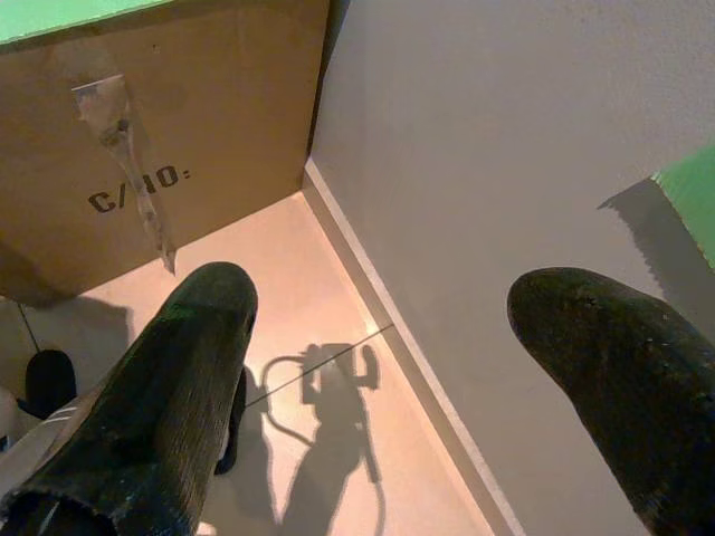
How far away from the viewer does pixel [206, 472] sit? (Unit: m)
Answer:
0.076 m
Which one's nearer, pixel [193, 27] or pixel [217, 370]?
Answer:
Pixel [217, 370]
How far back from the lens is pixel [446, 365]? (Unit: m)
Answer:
0.614 m
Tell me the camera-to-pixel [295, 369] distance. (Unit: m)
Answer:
0.712 m
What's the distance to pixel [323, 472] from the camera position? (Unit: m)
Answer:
0.676 m
